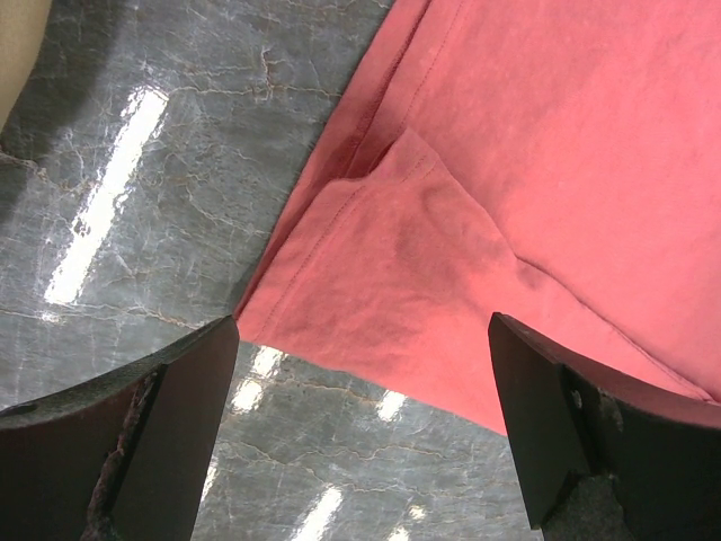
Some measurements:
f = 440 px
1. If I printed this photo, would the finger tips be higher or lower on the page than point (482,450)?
higher
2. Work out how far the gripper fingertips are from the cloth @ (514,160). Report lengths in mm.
150
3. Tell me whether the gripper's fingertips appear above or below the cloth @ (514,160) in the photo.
below
